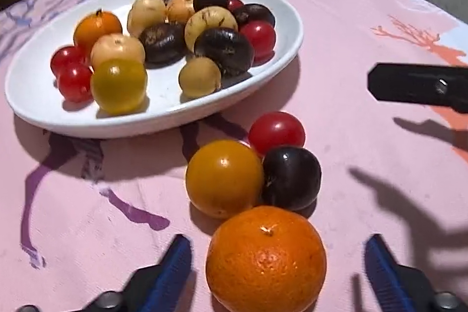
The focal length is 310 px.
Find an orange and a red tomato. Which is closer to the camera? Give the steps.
Orange: at (266, 256), depth: about 9.9 cm
Red tomato: at (271, 130), depth: about 16.1 cm
Depths: 9.9 < 16.1
Answer: orange
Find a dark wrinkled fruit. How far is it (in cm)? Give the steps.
Pixel: (294, 175)
Endpoints: (264, 177), (321, 179)
Span in the image = sqrt((321 - 264)^2 + (179 - 177)^2) = 57 px
Physical span: about 2.8 cm
Depth = focal length * physical span / span in the image = 310 * 2.8 / 57 = 15.2 cm
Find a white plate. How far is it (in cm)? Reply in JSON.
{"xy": [34, 99], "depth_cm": 17.2}
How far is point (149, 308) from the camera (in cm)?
7.4
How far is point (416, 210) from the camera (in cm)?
16.1
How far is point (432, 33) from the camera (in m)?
0.323
